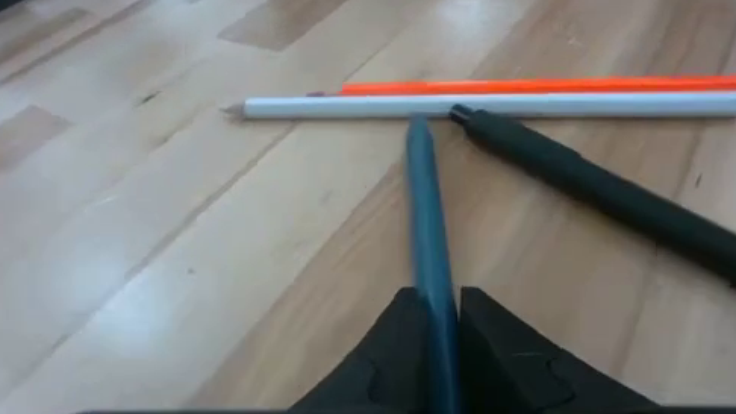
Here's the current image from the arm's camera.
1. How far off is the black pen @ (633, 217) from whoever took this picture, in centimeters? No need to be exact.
Approx. 12 cm
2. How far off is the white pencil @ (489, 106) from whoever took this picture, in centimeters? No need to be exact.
Approx. 16 cm
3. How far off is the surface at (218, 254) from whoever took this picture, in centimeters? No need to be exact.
Approx. 14 cm
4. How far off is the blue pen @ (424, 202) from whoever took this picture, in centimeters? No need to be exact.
Approx. 13 cm
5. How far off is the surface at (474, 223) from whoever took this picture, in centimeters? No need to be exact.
Approx. 13 cm
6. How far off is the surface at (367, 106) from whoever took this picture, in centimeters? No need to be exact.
Approx. 17 cm
